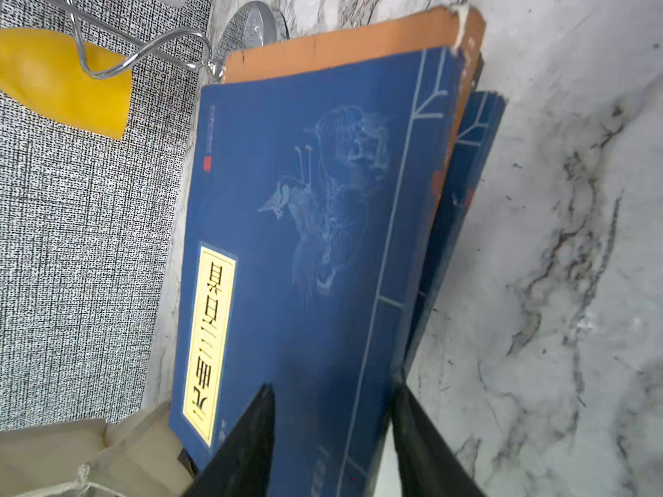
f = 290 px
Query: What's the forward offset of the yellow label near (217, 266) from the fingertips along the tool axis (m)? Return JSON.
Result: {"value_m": 0.062}
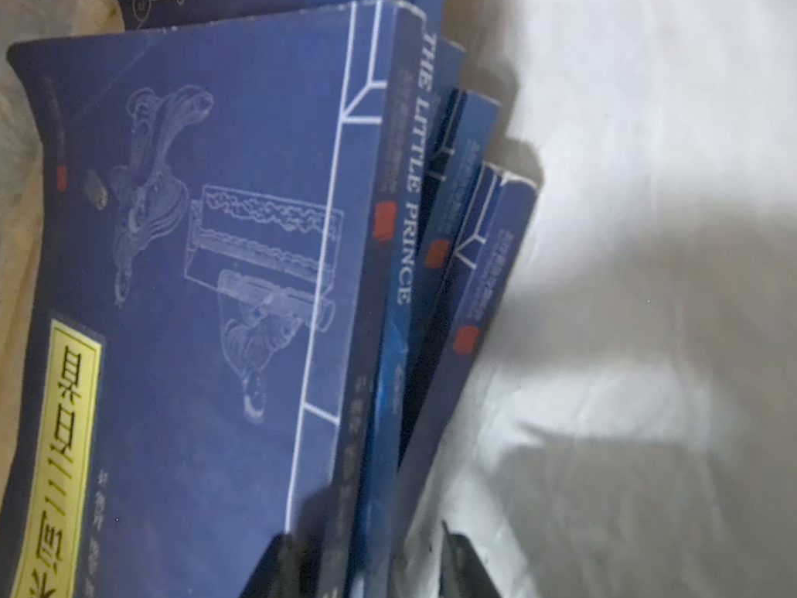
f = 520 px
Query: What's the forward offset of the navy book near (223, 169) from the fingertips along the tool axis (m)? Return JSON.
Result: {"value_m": 0.048}
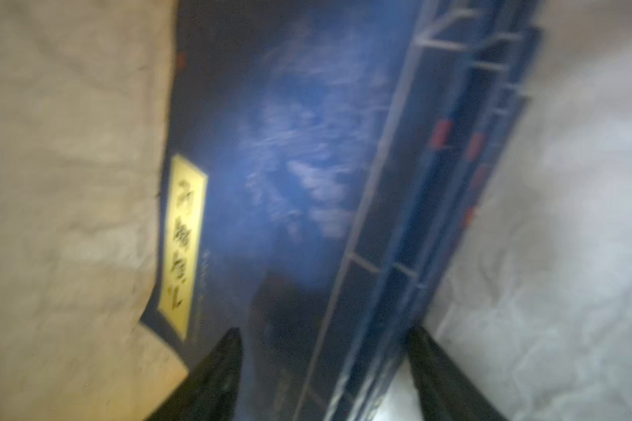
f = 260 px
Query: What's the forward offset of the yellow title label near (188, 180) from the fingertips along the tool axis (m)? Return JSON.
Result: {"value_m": 0.060}
